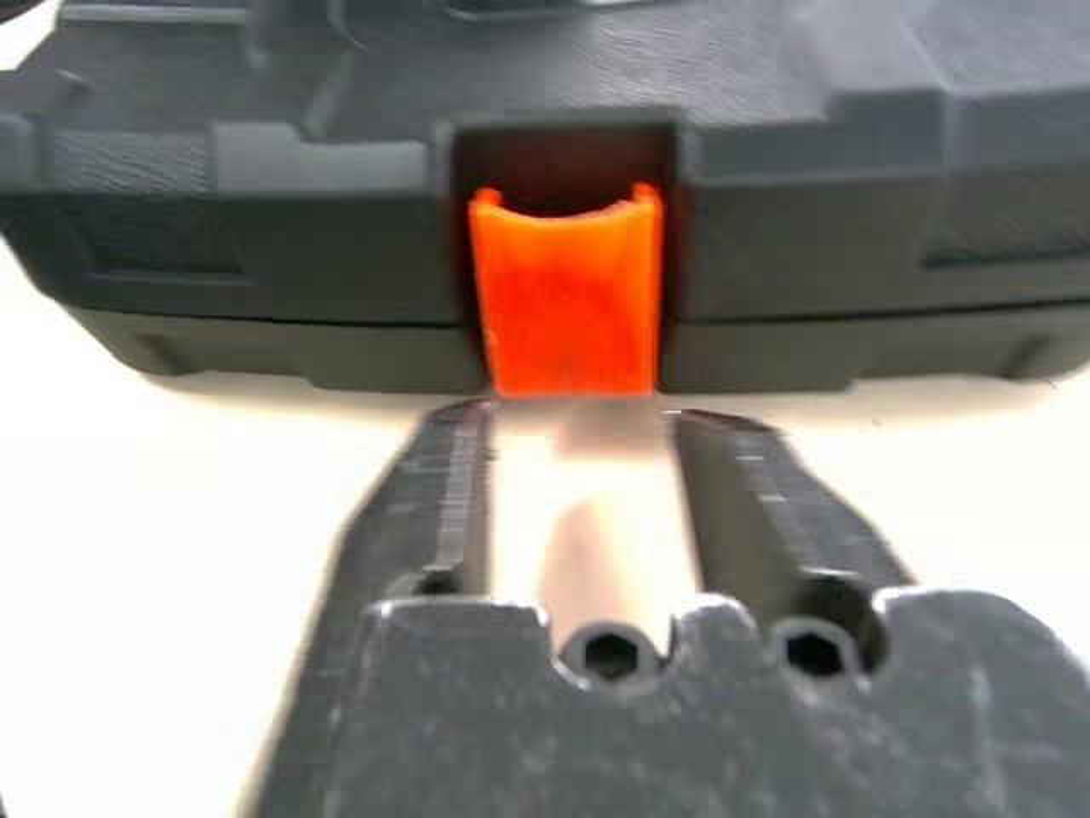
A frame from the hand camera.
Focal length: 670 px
What's the actual width across the latch, in inches? Digits only.
1.1
Depth estimate for the latch, please. Answer in inches. Digits only.
4.1
